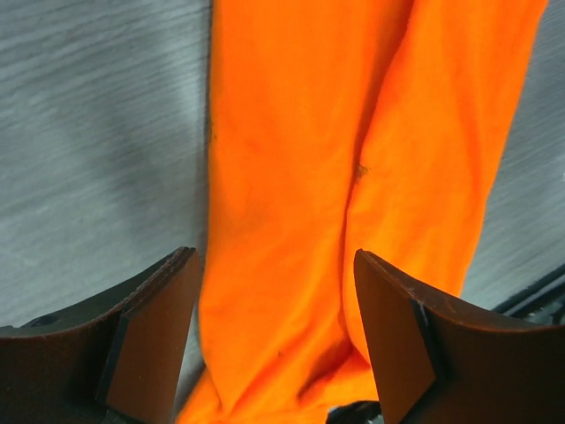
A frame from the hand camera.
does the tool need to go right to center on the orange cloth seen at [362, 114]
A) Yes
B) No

A) Yes

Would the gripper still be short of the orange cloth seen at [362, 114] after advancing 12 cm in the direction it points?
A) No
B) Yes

A) No

